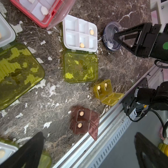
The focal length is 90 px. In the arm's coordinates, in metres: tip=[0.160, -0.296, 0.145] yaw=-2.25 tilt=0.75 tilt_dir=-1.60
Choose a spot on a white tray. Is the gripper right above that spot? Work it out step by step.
White tray: pixel (80, 34)
Spot straight below the gripper: (50, 105)
Gap right in the picture ≈ 0.060 m
Gap up in the picture ≈ 0.149 m
Picture right, in the arm's axes = (cos(yaw), sin(yaw)) = (cos(-2.25), sin(-2.25)) = (-0.628, -0.778)
Picture up, in the arm's axes = (-sin(yaw), cos(yaw)) = (0.778, -0.628)
Move = gap right · picture right + gap up · picture up = 0.060 · (-0.628, -0.778) + 0.149 · (0.778, -0.628) = (0.078, -0.140) m
Goal = tip + move = (0.160, -0.296) + (0.078, -0.140) = (0.238, -0.436) m
Length of the move = √(0.078² + (-0.140)²) = 0.160 m
Lined up (within 0.02 m)? 0.160 ≥ 0.02, so no
